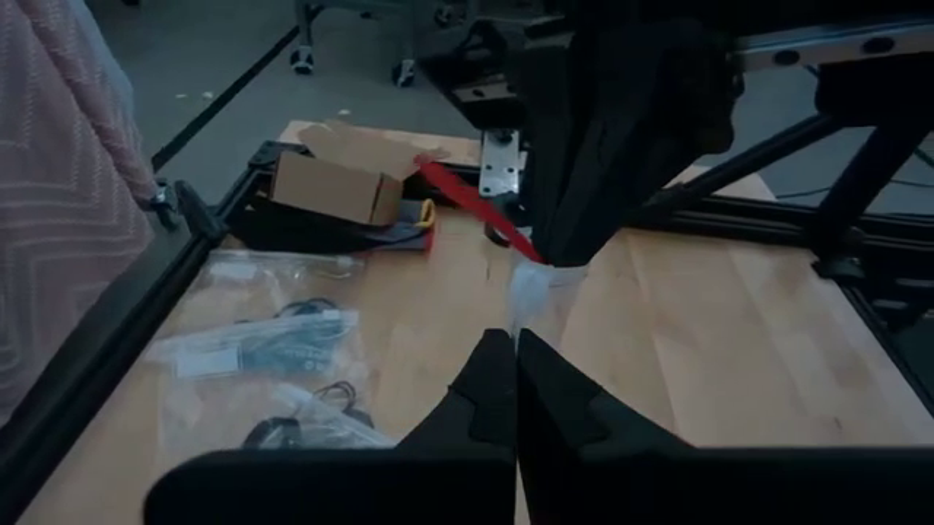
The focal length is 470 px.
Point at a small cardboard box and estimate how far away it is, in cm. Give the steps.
Position in the image: (342, 184)
Opposite edges: (282, 154), (402, 189)
Size in the image = √((402 - 282)² + (189 - 154)²) = 125 px
True size ≈ 12.3 cm
Distance = focal length × true size / size in the image = 470 × 12.3 / 125 = 46.2 cm
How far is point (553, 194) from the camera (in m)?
0.15
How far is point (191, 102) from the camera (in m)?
2.28
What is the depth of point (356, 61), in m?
2.79
